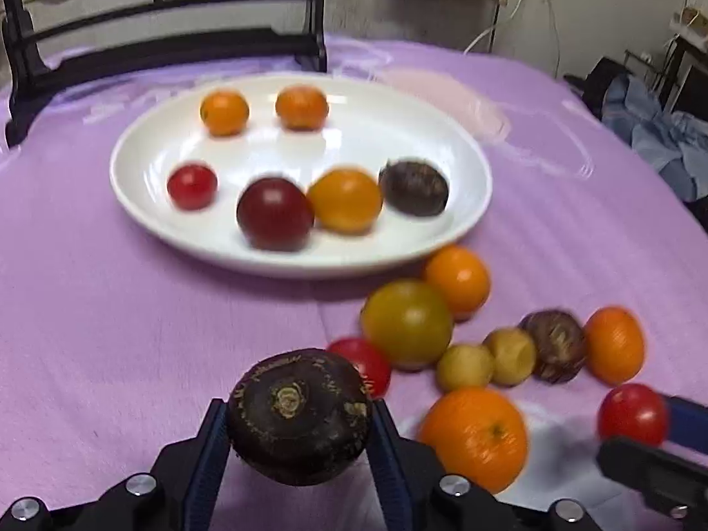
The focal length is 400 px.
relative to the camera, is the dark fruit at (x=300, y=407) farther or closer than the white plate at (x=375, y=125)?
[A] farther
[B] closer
B
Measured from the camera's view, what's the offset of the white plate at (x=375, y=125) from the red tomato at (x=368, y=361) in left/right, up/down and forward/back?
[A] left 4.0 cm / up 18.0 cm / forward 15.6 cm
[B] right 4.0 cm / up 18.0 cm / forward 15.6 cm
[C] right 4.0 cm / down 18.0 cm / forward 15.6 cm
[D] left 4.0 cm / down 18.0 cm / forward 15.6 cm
B
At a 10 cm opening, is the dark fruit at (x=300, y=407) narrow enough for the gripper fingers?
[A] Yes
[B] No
A
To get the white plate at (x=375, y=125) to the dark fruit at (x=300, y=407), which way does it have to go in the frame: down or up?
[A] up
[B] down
B
